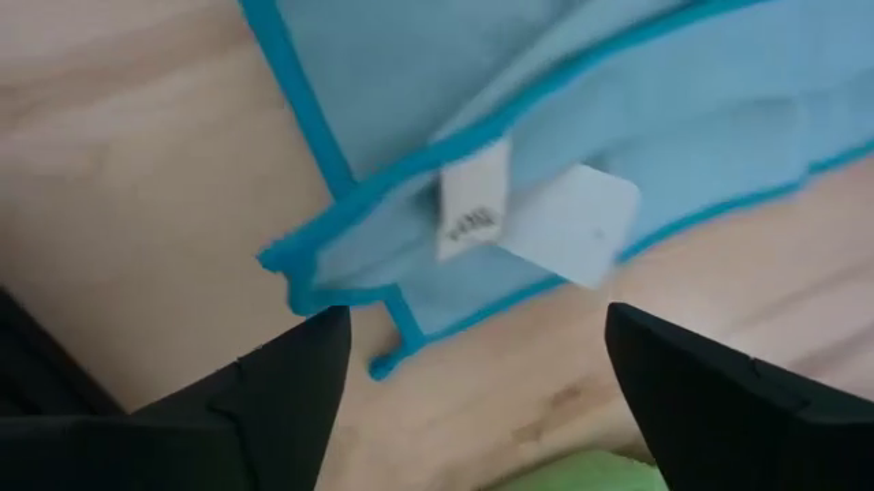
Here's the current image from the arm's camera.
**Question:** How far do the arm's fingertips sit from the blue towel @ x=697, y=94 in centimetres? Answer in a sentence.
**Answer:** The distance separating the blue towel @ x=697, y=94 from the fingertips is 12.3 centimetres.

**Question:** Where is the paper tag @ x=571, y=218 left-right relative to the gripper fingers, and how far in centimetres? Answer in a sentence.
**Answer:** Seen from the wrist camera, the paper tag @ x=571, y=218 is offset from the fingertips by 3.1 centimetres right.

